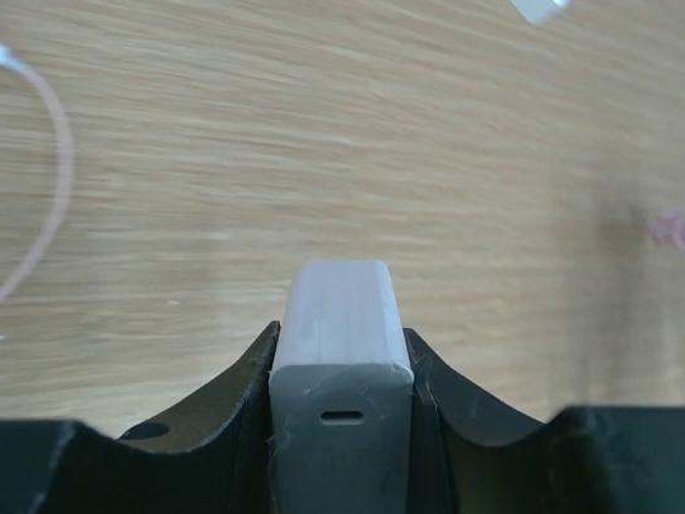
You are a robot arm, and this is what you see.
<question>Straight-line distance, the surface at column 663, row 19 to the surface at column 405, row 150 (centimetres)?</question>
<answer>Estimated: 42.0 cm.</answer>
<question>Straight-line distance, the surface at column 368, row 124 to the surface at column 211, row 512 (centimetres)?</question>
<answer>Estimated: 32.3 cm.</answer>
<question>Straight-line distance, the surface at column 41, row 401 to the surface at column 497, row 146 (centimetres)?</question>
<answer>Estimated: 36.3 cm.</answer>
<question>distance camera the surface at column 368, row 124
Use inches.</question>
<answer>Looks like 14.0 in.</answer>
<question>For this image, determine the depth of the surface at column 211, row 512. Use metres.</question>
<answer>0.060 m.</answer>
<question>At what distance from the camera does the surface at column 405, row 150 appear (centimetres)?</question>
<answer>Maybe 36.8 cm.</answer>
